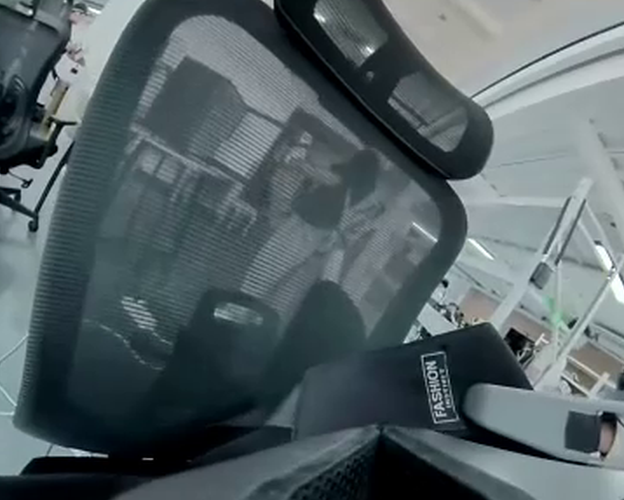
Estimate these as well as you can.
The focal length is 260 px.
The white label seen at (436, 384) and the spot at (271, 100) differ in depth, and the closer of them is the white label seen at (436, 384).
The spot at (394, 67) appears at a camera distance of 30.1 centimetres.
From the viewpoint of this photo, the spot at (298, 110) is 28.1 centimetres away.
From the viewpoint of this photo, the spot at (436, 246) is 39.0 centimetres away.
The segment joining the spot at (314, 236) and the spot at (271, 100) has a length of 15.3 centimetres.
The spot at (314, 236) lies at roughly 31.1 centimetres from the camera.
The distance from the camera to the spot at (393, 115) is 31.6 centimetres.
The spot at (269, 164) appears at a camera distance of 27.8 centimetres.
